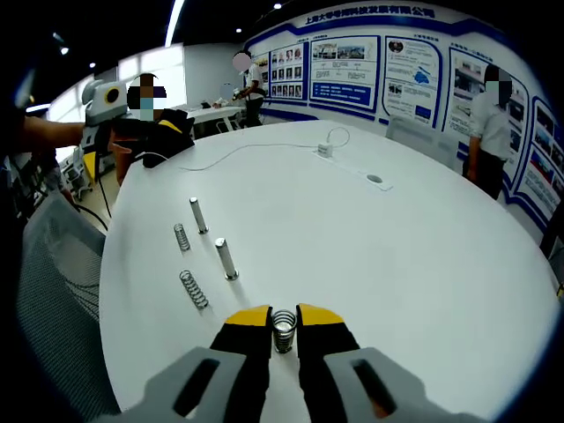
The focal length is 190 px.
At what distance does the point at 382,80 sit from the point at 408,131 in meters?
1.405

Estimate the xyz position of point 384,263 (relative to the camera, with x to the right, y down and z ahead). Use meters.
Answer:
(0.133, 0.060, 0.219)

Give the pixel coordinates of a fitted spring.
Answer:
(282,329)

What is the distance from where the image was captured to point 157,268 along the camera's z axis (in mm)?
204

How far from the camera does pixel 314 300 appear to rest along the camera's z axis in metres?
0.182

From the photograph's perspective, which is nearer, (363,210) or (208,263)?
(208,263)

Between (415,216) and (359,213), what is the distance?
0.413 feet

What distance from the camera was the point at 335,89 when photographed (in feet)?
6.685

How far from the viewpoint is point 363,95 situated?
176.8cm

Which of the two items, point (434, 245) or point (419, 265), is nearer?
point (419, 265)

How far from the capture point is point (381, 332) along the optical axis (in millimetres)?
146

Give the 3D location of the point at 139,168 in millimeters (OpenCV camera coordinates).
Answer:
(-532, -181, 510)

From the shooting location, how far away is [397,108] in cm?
150.8

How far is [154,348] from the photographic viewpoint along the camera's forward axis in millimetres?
121

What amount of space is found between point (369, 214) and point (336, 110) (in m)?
2.501

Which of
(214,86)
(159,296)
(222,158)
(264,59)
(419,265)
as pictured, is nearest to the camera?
(159,296)

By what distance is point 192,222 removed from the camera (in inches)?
11.05

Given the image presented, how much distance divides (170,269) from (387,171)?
0.545 metres
